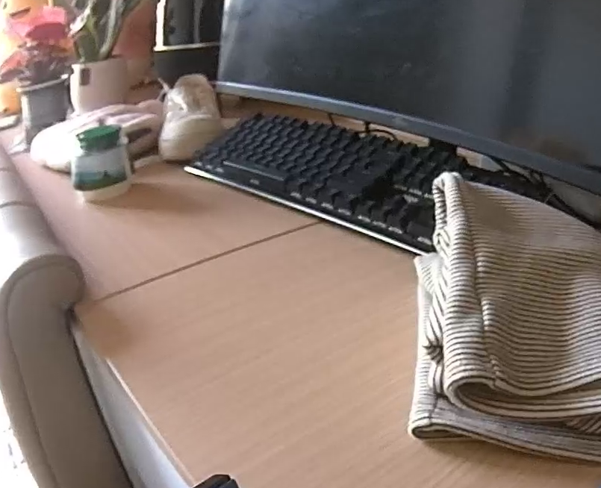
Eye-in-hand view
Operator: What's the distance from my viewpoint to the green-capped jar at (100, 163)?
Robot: 65.0cm
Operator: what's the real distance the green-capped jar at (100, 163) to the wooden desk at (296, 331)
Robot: 39.3cm
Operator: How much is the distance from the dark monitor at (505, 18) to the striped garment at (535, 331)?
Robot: 29.6cm
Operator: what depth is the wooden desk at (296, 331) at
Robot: 38.5cm
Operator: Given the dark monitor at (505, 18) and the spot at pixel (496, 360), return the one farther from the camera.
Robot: The dark monitor at (505, 18)
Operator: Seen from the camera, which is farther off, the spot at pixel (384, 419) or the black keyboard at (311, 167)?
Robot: The black keyboard at (311, 167)
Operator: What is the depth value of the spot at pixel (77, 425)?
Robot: 45.1cm
